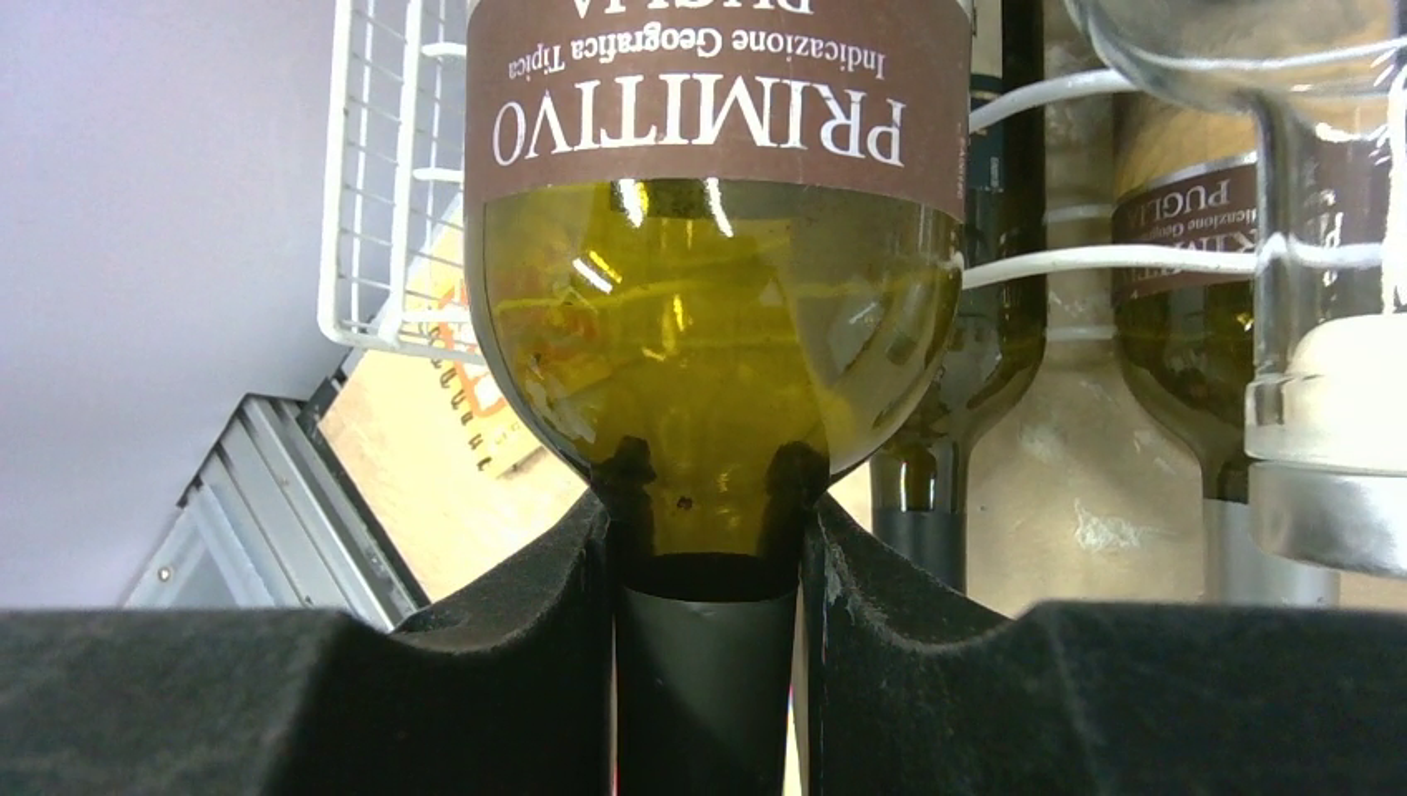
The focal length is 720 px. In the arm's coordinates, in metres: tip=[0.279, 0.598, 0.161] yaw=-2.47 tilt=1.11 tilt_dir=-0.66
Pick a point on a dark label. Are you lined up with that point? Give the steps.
Dark label: at (803, 92)
Spot straight below the gripper: (875, 502)
Gap right in the picture ≈ 0.044 m (measured parallel to the ground, though from here the point appears left of the landing spot)
Gap up in the picture ≈ 0.041 m
Picture right, in the arm's axes = (cos(yaw), sin(yaw)) = (cos(-2.47), sin(-2.47)) = (-0.783, -0.622)
Picture up, in the arm's axes = (-sin(yaw), cos(yaw)) = (0.622, -0.783)
Move = gap right · picture right + gap up · picture up = 0.044 · (-0.783, -0.622) + 0.041 · (0.622, -0.783) = (-0.009, -0.059) m
New position = tip + move = (0.279, 0.598) + (-0.009, -0.059) = (0.270, 0.539) m
Distance to move = √((-0.009)² + (-0.059)²) = 0.060 m
Lined up (within 0.02 m)? 0.060 ≥ 0.02, so no
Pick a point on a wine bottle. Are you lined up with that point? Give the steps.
Wine bottle: at (715, 141)
Spot straight below the gripper: (875, 502)
Gap right in the picture ≈ 0.035 m (measured parallel to the ground, though from here the point appears left of the landing spot)
Gap up in the picture ≈ 0.035 m
Picture right, in the arm's axes = (cos(yaw), sin(yaw)) = (cos(-2.47), sin(-2.47)) = (-0.783, -0.622)
Picture up, in the arm's axes = (-sin(yaw), cos(yaw)) = (0.622, -0.783)
Move = gap right · picture right + gap up · picture up = 0.035 · (-0.783, -0.622) + 0.035 · (0.622, -0.783) = (-0.006, -0.049) m
New position = tip + move = (0.279, 0.598) + (-0.006, -0.049) = (0.273, 0.549) m
Distance to move = √((-0.006)² + (-0.049)²) = 0.049 m
Lined up (within 0.02 m)? 0.049 ≥ 0.02, so no
